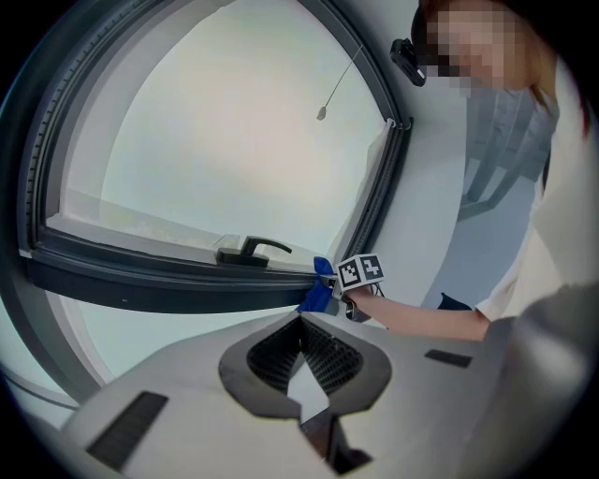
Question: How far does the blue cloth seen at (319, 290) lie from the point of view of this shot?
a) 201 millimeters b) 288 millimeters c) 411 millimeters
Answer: c

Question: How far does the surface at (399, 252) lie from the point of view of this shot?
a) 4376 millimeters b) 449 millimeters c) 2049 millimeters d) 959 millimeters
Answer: b

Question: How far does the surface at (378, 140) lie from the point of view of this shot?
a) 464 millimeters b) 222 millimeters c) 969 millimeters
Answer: a

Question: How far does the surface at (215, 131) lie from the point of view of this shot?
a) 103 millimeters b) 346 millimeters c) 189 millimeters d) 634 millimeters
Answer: c

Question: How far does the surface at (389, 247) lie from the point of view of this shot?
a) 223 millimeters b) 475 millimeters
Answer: b

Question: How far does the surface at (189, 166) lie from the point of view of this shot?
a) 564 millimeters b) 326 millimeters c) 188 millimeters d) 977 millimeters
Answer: c

